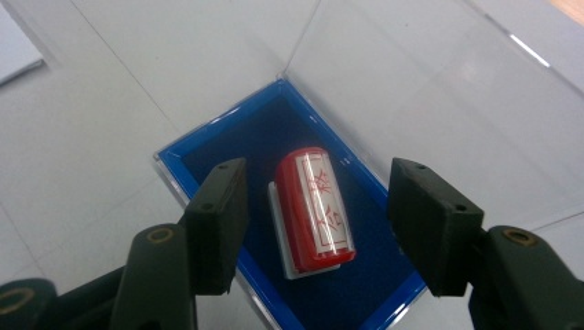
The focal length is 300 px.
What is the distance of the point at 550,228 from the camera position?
0.596 ft

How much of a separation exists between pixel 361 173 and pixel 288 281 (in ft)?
0.217

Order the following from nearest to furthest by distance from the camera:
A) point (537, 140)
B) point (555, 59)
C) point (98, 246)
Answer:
point (98, 246) < point (537, 140) < point (555, 59)

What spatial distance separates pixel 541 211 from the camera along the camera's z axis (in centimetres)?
18.4

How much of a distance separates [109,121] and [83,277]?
0.278 feet

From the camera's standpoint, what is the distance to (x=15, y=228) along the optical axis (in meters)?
0.148

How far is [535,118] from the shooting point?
206 mm

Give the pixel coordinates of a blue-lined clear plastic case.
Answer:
[227,134]

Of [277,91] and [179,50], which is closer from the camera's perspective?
[277,91]

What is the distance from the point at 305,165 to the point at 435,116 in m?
0.120

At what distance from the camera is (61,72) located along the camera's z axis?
0.593 feet

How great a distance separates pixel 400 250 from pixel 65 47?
0.761 ft

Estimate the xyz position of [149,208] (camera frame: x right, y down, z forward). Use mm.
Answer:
(-75, 23, 158)

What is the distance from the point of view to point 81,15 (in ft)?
0.647

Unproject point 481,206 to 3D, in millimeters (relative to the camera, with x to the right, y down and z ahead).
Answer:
(115, 26, 180)

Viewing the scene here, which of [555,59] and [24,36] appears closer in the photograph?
[24,36]

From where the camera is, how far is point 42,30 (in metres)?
0.190

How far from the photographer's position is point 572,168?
0.196 m

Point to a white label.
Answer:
(313, 209)
